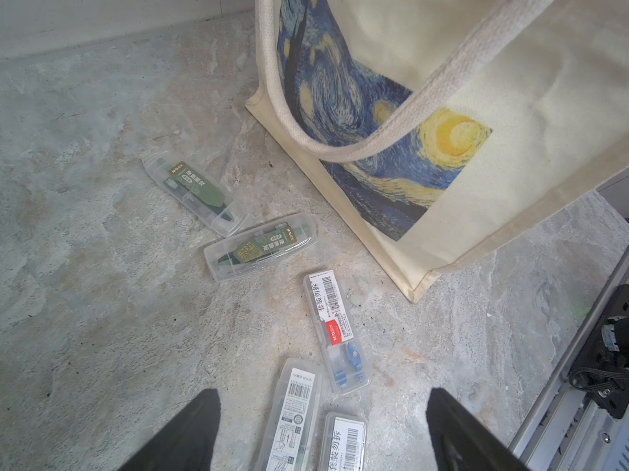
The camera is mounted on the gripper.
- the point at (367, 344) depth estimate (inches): 11.6
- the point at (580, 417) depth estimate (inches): 12.2
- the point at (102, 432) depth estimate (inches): 8.9
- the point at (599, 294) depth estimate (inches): 15.3
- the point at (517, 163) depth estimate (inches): 6.5
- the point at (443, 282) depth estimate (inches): 13.5
